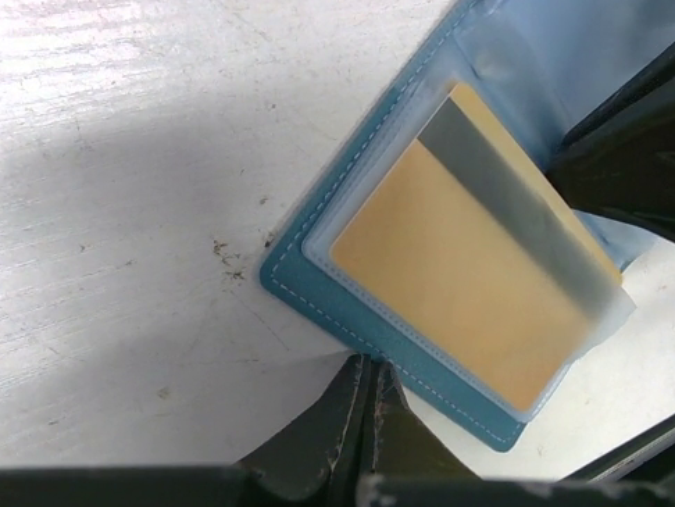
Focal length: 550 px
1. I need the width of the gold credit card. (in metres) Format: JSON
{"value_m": 0.06}
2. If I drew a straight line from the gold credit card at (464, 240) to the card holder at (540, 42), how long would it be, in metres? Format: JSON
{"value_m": 0.06}
